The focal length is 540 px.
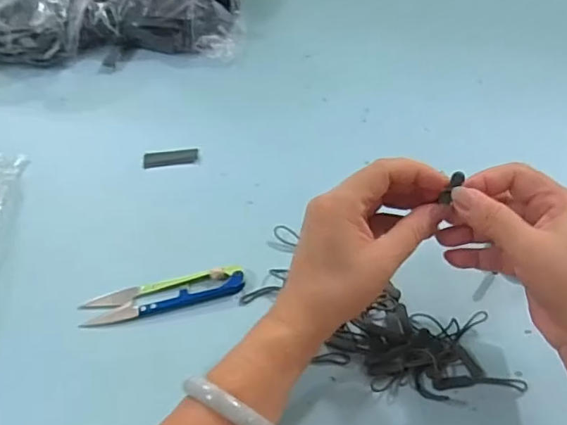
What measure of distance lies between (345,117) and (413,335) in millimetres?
246

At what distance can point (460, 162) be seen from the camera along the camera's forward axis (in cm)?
49.9

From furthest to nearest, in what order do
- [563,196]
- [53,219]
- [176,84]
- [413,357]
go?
[176,84] > [53,219] > [413,357] > [563,196]

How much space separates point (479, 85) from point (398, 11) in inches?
6.83

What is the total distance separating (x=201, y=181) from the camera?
50.4 cm

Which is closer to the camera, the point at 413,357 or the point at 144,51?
the point at 413,357

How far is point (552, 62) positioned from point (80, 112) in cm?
50.6

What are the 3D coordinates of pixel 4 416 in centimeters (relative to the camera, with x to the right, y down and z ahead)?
(-18.1, 13.5, 38.6)

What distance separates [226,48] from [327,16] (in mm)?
136

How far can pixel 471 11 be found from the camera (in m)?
0.651

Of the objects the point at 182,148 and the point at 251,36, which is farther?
the point at 251,36

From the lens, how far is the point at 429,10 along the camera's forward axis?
26.06 inches

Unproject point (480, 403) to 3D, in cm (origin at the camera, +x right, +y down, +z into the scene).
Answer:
(13.3, 12.9, 35.0)

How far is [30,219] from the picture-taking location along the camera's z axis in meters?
0.486

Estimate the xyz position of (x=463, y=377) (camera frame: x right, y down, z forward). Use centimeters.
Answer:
(12.6, 11.5, 36.1)

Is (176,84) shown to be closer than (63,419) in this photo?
No

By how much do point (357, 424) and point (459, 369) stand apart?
8.2 centimetres

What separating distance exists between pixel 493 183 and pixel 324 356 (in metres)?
0.169

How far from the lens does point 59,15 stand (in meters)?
0.609

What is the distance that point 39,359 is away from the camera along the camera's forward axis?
407 millimetres

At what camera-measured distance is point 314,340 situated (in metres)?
0.322

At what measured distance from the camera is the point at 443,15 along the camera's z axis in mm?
653

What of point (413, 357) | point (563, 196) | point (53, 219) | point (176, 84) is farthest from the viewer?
point (176, 84)
